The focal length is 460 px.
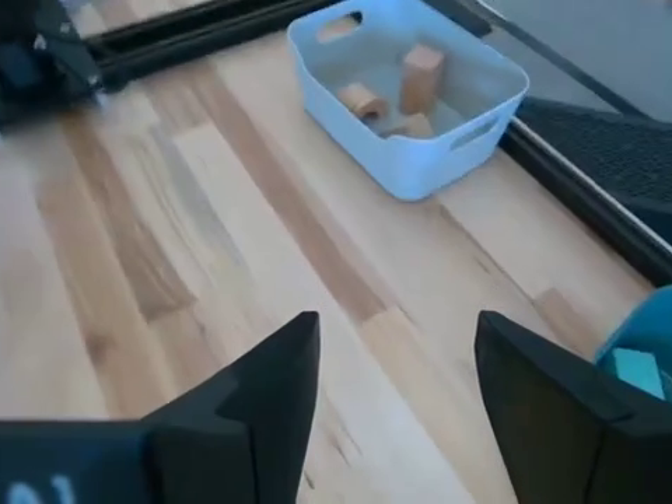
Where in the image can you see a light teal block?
(634, 374)

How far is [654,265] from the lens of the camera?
1.176 feet

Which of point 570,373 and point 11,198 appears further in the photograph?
point 11,198

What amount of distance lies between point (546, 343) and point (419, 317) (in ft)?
0.88

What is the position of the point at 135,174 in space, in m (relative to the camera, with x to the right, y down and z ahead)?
(-0.189, -0.073, 0.436)

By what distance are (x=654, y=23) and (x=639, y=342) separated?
106.94 inches

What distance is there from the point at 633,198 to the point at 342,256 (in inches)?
25.23

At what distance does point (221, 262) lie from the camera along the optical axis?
37.9cm

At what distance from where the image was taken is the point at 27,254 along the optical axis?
386 millimetres

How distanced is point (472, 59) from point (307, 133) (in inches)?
6.83

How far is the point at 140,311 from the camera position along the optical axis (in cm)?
35.5

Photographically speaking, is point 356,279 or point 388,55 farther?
point 388,55

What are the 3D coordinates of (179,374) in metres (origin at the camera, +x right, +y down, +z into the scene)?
(-0.110, 0.087, 0.327)

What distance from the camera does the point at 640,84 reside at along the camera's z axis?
198.6 cm

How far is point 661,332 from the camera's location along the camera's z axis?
29.3 centimetres

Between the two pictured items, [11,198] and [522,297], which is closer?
[522,297]

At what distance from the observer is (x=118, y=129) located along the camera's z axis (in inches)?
18.56

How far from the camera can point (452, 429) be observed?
30.2 centimetres
